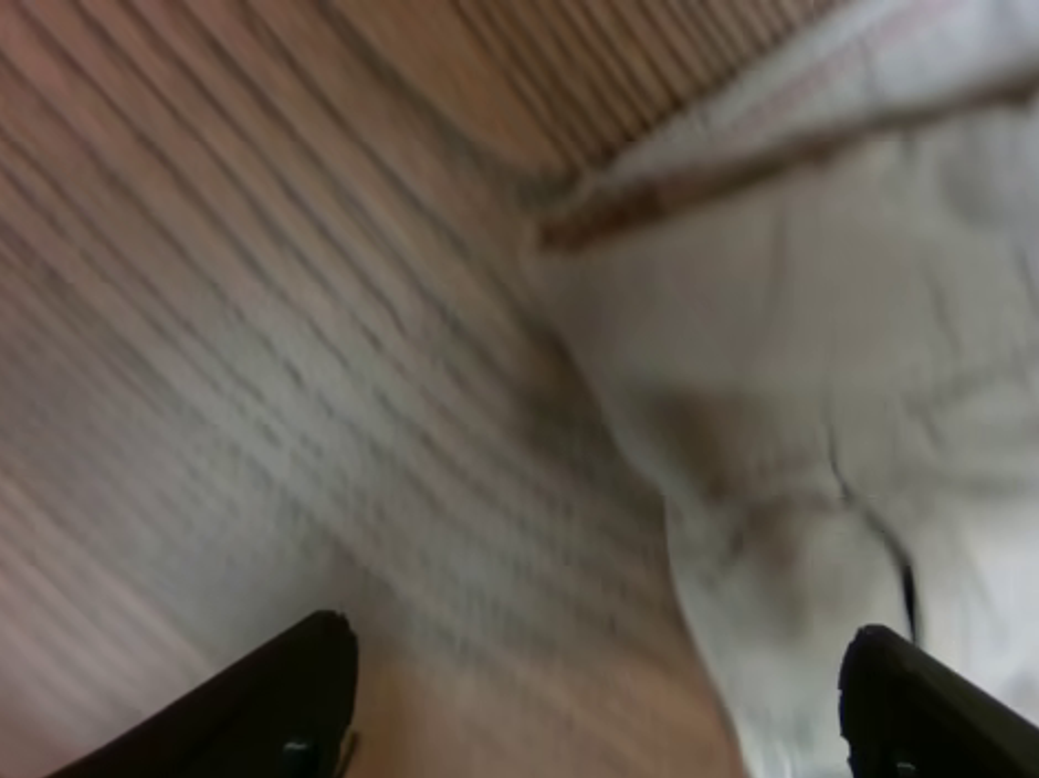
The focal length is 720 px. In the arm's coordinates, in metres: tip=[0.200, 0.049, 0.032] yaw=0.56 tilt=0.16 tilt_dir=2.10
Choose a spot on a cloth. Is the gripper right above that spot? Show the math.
Cloth: at (962, 341)
Spot straight below the gripper: (597, 506)
Gap right in the picture ≈ 0.066 m
Gap up in the picture ≈ 0.033 m
Picture right, in the arm's axes = (cos(yaw), sin(yaw)) = (cos(0.56), sin(0.56)) = (0.847, 0.531)
Picture up, in the arm's axes = (-sin(yaw), cos(yaw)) = (-0.531, 0.847)
Move = gap right × picture right + gap up × picture up = 0.066 × (0.847, 0.531) + 0.033 × (-0.531, 0.847) = (0.038, 0.063) m
Target = tip + move = (0.200, 0.049) + (0.038, 0.063) = (0.238, 0.112) m
Distance to move = √(0.038² + 0.063²) = 0.074 m
Lined up (within 0.02 m)? 0.074 ≥ 0.02, so no
